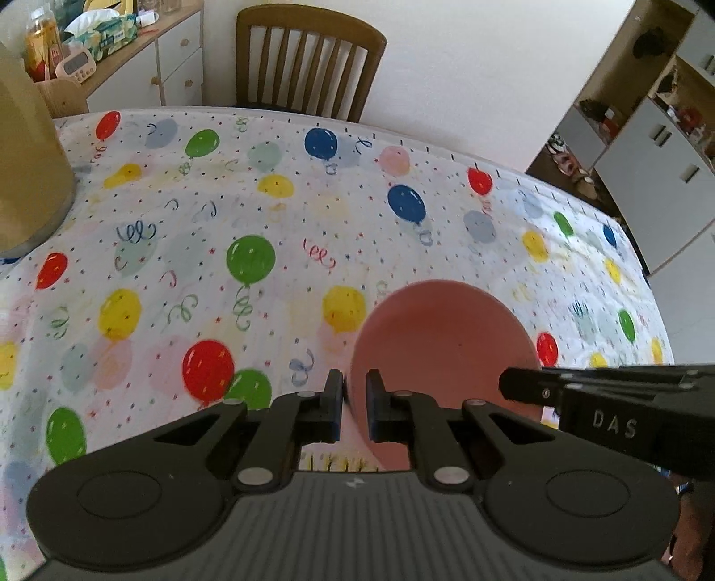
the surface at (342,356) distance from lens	26.0 centimetres
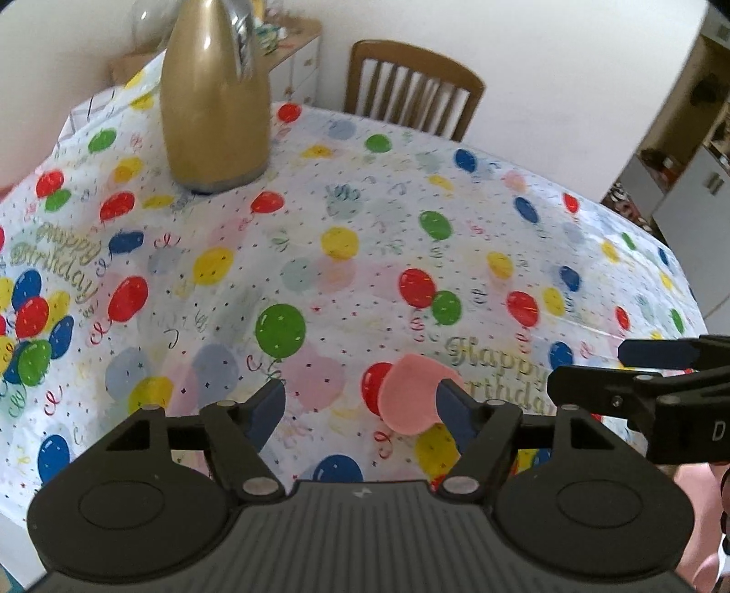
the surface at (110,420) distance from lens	20.9 centimetres
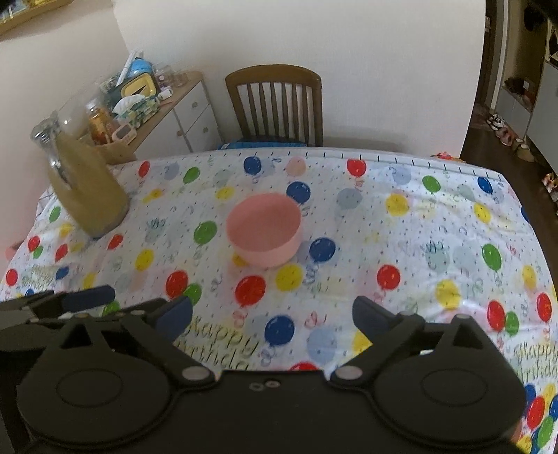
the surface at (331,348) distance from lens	30.1 centimetres
